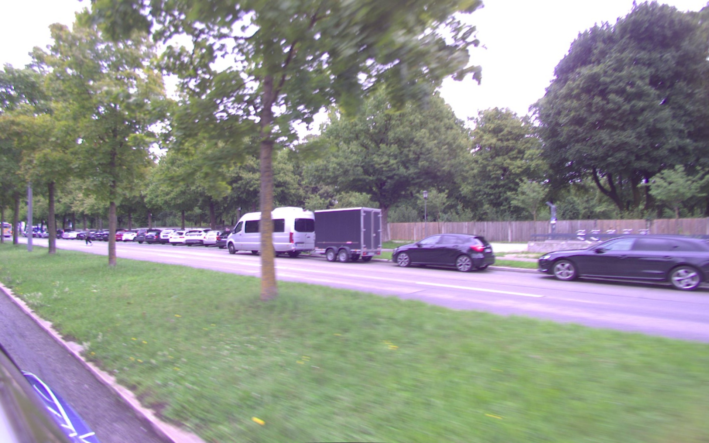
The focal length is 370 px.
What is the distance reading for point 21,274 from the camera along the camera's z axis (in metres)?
10.9

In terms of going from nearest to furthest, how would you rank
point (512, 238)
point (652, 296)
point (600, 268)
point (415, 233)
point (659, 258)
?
point (652, 296) < point (659, 258) < point (600, 268) < point (512, 238) < point (415, 233)

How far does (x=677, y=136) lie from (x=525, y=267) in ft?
71.7

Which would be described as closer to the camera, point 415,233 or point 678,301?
point 678,301

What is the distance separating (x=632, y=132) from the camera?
2634cm

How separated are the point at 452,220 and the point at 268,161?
105ft

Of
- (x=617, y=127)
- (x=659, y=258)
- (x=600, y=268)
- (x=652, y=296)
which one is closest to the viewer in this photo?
(x=652, y=296)

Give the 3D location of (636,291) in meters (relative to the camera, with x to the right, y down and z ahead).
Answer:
(7.30, 1.75, 9.35)

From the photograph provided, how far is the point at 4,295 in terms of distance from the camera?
812cm

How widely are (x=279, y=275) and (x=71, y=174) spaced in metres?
6.70

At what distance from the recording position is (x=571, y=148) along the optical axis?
101 feet

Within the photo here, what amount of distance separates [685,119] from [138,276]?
116ft

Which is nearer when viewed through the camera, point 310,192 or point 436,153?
point 436,153

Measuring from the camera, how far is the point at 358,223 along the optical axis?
56.6 ft

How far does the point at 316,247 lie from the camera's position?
18892mm

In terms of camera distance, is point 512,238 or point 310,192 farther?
point 310,192

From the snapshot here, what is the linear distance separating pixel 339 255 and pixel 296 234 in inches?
121

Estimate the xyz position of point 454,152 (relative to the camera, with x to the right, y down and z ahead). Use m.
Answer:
(7.03, -4.39, 24.67)

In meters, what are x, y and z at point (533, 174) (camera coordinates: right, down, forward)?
(17.17, -4.11, 34.20)

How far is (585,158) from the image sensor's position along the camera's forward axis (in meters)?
29.2

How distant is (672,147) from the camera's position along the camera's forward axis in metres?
26.4

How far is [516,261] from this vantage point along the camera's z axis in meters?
15.2

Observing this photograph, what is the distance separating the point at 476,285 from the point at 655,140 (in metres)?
25.8
